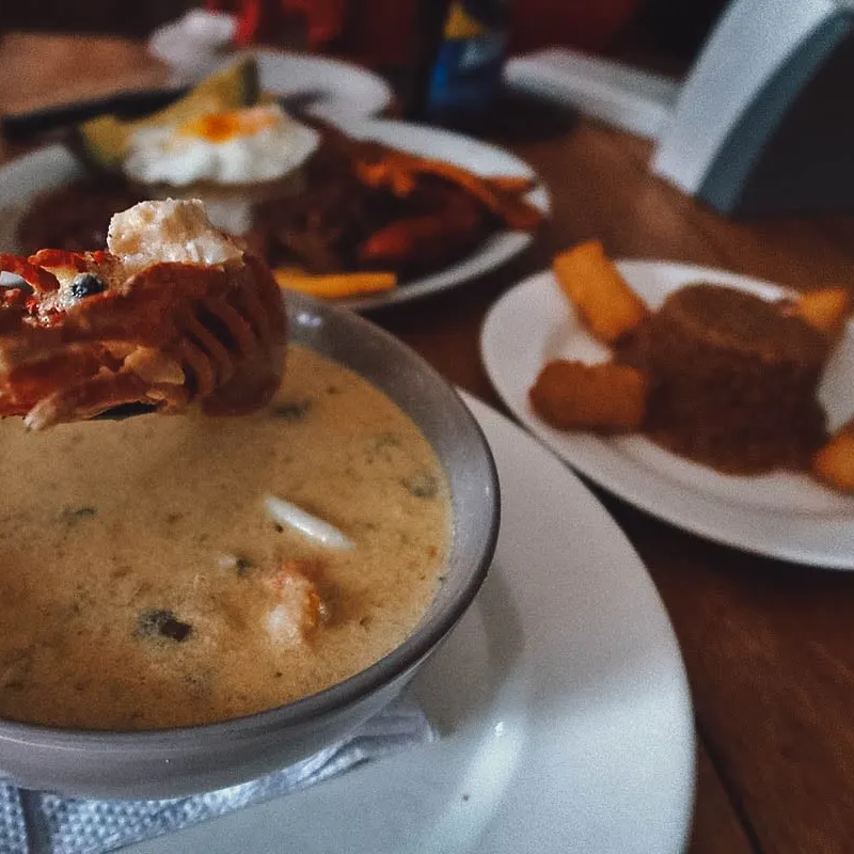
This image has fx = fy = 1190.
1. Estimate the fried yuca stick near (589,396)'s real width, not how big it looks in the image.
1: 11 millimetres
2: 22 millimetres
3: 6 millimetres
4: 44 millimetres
2
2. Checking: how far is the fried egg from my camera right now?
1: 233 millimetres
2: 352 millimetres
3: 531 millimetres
3
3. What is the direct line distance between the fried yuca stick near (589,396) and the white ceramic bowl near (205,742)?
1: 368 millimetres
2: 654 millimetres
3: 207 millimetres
3
